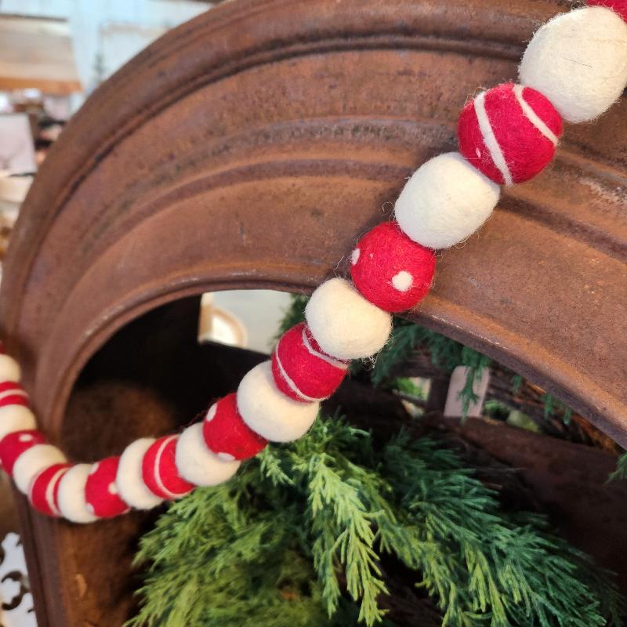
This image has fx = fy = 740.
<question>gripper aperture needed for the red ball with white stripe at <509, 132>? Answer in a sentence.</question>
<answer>The true width of the red ball with white stripe at <509, 132> is 1.0 inches.</answer>
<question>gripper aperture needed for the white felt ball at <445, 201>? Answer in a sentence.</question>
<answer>The true width of the white felt ball at <445, 201> is 1.0 inches.</answer>
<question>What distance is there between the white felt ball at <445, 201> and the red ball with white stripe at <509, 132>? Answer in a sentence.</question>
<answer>The Euclidean distance from the white felt ball at <445, 201> to the red ball with white stripe at <509, 132> measures 0.8 inches.</answer>
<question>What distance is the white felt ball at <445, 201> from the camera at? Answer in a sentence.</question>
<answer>The distance between the lens and the white felt ball at <445, 201> is 7.1 inches.</answer>
